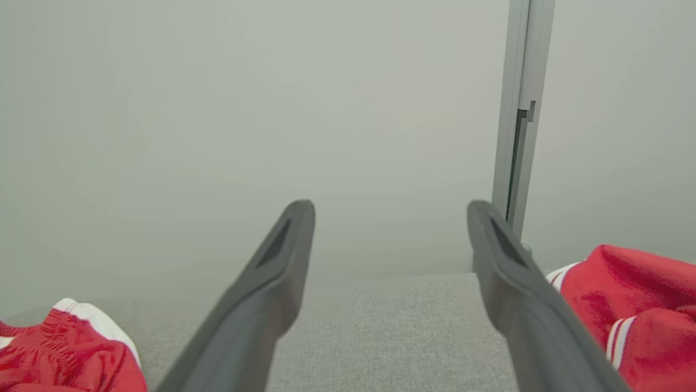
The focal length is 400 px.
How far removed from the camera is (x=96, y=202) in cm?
70.0

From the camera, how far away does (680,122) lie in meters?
0.60

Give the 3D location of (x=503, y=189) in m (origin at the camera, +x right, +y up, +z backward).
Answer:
(0.269, 0.011, -0.664)

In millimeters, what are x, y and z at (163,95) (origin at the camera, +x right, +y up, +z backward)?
(-273, 151, -629)

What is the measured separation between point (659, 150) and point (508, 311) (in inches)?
29.39

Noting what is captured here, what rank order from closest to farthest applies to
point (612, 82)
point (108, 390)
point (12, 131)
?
point (108, 390) → point (612, 82) → point (12, 131)

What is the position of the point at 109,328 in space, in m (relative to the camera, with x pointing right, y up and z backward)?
(-0.198, -0.111, -0.359)

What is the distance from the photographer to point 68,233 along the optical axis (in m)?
0.72

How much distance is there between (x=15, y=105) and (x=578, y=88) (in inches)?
34.12

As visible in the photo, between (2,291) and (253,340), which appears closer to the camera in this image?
(253,340)

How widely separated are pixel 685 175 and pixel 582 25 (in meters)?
0.34

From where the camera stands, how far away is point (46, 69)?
621mm

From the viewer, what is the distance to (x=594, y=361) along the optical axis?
2.35 inches

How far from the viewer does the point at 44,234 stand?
728mm

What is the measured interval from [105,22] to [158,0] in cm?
8.4

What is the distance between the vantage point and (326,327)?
36.0 centimetres

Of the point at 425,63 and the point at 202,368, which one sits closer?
the point at 202,368

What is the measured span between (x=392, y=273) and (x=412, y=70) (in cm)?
35.7

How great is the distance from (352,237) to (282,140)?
0.20m

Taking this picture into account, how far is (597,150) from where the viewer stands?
62.5cm

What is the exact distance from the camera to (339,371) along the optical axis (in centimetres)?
30.6

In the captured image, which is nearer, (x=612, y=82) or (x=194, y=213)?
(x=612, y=82)

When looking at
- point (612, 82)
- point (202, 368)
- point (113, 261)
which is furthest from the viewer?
point (113, 261)
